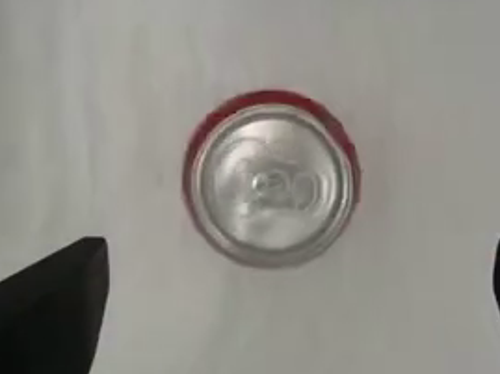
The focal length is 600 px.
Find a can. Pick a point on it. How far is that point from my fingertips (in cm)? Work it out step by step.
Where the fingertips would meet: pixel (297, 261), depth ≈ 11.0 cm
Can: pixel (270, 162), depth ≈ 32.6 cm
Ahead = object depth − fingertip depth = 32.6 − 11.0 = 21.6 cm
Right of the fingertips ≈ 0.6 cm
Down from the fingertips ≈ -1.6 cm
Straight-line distance = √(ahead² + right² + down²) = √(21.6² + 0.6² + (-1.6)²) = 21.7 cm
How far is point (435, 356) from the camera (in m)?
0.33
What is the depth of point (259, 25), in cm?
32.5
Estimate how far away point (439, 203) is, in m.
0.32
